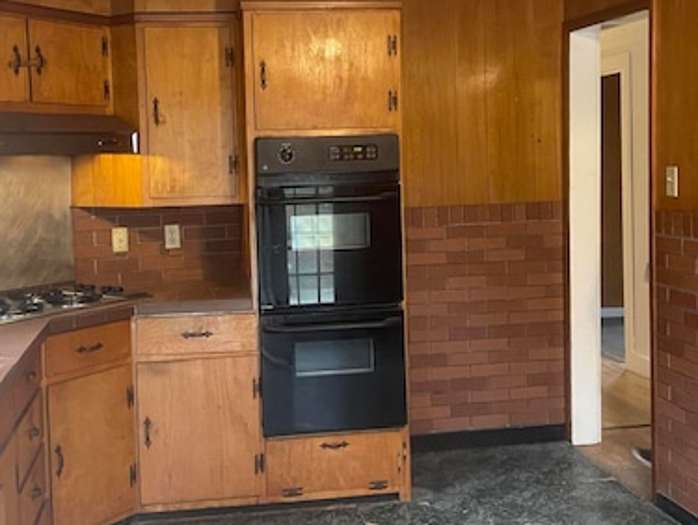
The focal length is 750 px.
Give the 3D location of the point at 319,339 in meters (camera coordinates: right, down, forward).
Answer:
(-0.12, 0.31, 3.09)

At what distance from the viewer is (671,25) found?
2.99m

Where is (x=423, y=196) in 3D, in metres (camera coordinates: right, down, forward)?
(0.36, -0.32, 3.68)

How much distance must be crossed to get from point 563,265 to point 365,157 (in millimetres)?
1364

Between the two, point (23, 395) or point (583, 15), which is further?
point (583, 15)

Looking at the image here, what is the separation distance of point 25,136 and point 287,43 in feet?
3.51

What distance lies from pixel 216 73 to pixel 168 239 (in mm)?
851

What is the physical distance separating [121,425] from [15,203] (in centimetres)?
107

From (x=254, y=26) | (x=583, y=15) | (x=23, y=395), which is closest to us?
(x=23, y=395)

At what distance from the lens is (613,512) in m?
3.22

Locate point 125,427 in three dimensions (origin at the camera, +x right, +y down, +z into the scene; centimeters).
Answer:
(-88, 64, 297)

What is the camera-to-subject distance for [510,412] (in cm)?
391

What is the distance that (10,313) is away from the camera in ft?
8.86

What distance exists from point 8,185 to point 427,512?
2.23 m

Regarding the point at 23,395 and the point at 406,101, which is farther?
the point at 406,101

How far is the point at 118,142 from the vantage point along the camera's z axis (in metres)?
3.02

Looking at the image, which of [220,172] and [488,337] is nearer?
[220,172]

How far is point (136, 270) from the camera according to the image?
11.6 ft

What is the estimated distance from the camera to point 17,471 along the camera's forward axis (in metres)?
2.21

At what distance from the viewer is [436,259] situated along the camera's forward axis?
12.3 ft

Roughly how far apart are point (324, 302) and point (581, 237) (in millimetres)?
1444

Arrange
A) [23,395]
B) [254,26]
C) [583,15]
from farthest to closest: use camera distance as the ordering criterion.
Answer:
[583,15] > [254,26] > [23,395]

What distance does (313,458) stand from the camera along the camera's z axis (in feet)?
10.4
